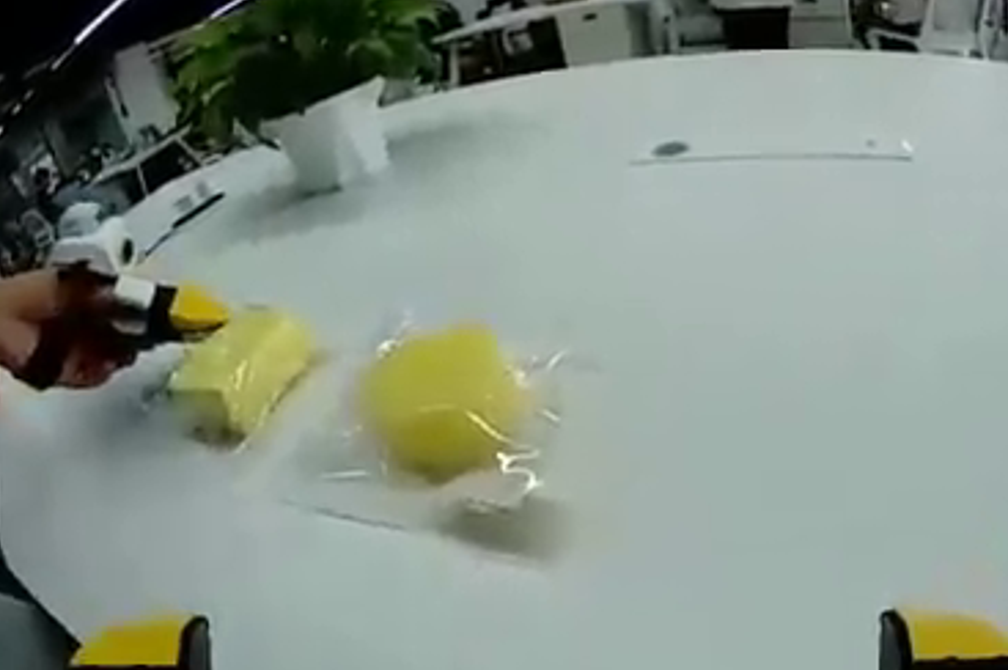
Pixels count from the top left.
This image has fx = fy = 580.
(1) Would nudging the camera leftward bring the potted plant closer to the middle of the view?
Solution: yes
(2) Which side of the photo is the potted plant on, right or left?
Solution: left
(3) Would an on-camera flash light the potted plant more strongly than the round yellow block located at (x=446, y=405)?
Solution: no
